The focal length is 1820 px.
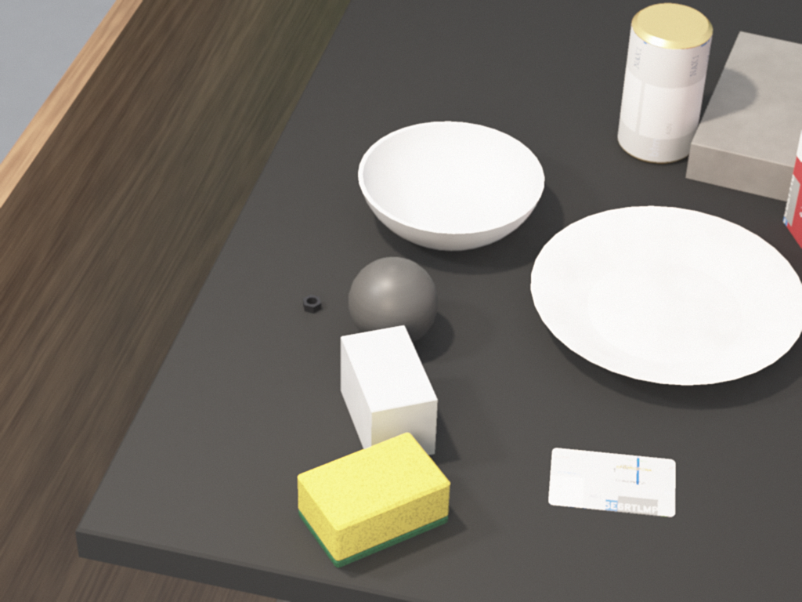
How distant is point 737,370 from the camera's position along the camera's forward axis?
1.326 metres

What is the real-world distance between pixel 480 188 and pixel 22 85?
1.893m

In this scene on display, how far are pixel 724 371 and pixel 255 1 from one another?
669 mm

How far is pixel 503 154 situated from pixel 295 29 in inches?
19.84

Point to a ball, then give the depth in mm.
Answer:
(393,297), 1322 mm

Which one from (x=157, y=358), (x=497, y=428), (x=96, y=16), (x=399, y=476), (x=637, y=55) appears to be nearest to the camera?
(x=399, y=476)

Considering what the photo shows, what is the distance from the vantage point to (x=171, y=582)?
1838 millimetres

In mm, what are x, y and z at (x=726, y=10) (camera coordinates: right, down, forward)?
(311, -277, 1741)

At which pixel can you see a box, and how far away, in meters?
(388, 388), 1.255 meters

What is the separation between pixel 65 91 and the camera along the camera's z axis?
135.0 cm

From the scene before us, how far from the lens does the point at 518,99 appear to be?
161.9 cm

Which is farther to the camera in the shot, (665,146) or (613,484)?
(665,146)

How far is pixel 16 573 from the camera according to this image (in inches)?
55.09

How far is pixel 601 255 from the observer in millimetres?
1441

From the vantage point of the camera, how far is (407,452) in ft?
4.032

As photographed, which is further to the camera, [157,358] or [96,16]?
[96,16]

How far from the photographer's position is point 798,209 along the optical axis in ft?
4.797

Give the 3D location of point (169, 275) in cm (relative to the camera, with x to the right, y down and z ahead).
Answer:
(-20.9, -2.3, 164.9)

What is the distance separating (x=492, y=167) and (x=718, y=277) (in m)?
0.210
